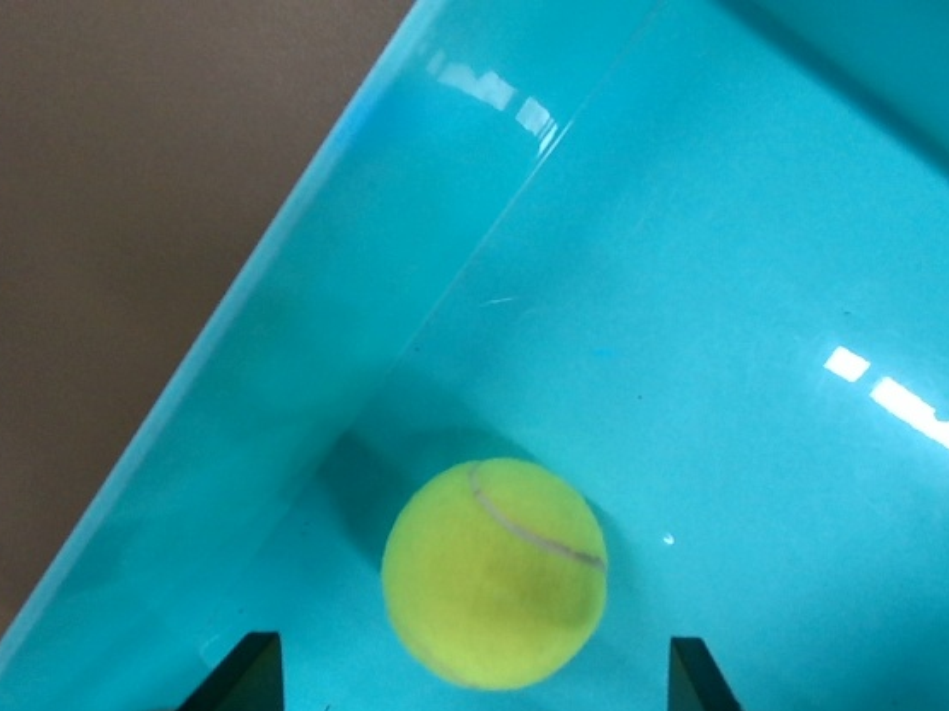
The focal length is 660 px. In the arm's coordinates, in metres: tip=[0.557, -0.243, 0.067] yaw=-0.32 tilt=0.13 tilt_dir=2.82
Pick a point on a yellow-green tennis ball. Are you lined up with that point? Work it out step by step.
Yellow-green tennis ball: pixel (495, 573)
Going straight down, the gripper lands at: (498, 608)
Error right in the image: about 0.000 m
Error up in the image: about 0.009 m
Image right, in the arm's axes = (cos(yaw), sin(yaw)) = (cos(-0.32), sin(-0.32)) = (0.949, -0.315)
Image up, in the arm's axes = (-sin(yaw), cos(yaw)) = (0.315, 0.949)
Move = error right * image right + error up * image up = 0.000 * (0.949, -0.315) + 0.009 * (0.315, 0.949) = (0.003, 0.009) m
Goal = tip + move = (0.557, -0.243) + (0.003, 0.009) = (0.560, -0.234) m
Length of the move = sqrt(0.003^2 + 0.009^2) = 0.009 m
Lined up (within 0.02 m)? 0.009 < 0.02, so yes
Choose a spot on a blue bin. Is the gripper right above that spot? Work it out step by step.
Blue bin: pixel (301, 367)
Going straight down, the gripper lands at: (498, 608)
Error right in the image: about -0.046 m
Error up in the image: about 0.070 m
Image right, in the arm's axes = (cos(yaw), sin(yaw)) = (cos(-0.32), sin(-0.32)) = (0.949, -0.315)
Image up, in the arm's axes = (-sin(yaw), cos(yaw)) = (0.315, 0.949)
Move = error right * image right + error up * image up = -0.046 * (0.949, -0.315) + 0.070 * (0.315, 0.949) = (-0.022, 0.081) m
Goal = tip + move = (0.557, -0.243) + (-0.022, 0.081) = (0.535, -0.162) m
Length of the move = sqrt((-0.022)^2 + 0.081^2) = 0.084 m
Lined up (within 0.02 m)? 0.084 >= 0.02, so no
